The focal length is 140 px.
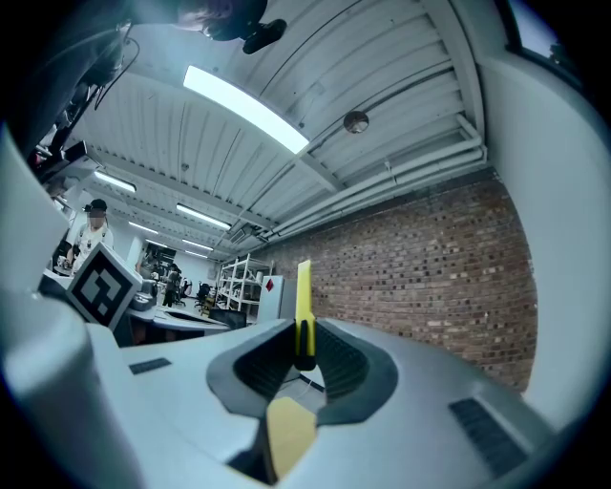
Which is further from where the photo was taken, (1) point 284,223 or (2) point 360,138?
(1) point 284,223

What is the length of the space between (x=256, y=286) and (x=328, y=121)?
3509 millimetres

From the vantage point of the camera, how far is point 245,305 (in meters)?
3.38

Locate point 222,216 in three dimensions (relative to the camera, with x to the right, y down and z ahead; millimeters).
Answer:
(-2018, -715, 3057)

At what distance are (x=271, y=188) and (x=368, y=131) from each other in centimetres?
157.2

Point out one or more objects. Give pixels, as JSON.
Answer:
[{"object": "yellow utility knife", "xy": [303, 310]}]

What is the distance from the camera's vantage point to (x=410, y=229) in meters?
1.34

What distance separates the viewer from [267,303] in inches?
70.96

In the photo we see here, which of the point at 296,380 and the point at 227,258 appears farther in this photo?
the point at 227,258

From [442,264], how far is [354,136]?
151.2cm

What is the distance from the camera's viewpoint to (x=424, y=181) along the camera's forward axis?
1190mm

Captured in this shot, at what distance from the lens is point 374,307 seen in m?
1.39

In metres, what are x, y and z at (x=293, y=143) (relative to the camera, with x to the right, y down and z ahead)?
(-0.131, -0.889, 1.085)

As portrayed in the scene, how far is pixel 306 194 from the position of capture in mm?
2222

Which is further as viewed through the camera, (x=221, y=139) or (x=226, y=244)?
(x=226, y=244)

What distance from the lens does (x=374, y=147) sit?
51.94 inches

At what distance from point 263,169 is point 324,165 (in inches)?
32.26

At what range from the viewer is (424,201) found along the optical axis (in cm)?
128.2
